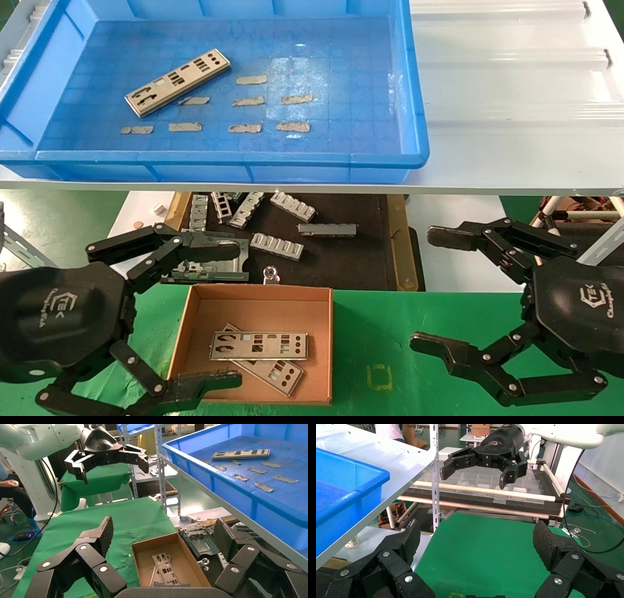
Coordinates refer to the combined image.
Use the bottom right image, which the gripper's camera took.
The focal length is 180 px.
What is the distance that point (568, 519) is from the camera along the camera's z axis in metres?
2.425

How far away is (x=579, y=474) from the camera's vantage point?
3.523 metres

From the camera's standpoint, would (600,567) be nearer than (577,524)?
Yes

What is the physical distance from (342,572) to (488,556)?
1.863 feet

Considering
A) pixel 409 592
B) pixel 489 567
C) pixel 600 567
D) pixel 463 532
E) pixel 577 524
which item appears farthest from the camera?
pixel 577 524

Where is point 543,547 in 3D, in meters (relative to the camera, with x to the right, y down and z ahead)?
(0.057, 0.028, 0.137)

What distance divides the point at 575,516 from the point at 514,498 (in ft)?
6.357

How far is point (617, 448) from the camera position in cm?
264.2

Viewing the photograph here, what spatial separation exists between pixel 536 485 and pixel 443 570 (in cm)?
83.0

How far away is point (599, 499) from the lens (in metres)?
2.857

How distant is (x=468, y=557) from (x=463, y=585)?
11.1 centimetres

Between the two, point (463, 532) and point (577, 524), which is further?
point (577, 524)

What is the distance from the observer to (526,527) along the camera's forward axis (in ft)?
2.559

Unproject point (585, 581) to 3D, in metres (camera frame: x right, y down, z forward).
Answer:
(0.066, 0.040, 0.100)

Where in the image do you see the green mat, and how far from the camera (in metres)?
(486, 554), 0.631 metres

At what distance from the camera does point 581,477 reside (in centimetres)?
342.7

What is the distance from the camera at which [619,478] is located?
252.6 cm

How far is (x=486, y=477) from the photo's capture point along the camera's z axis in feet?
3.916
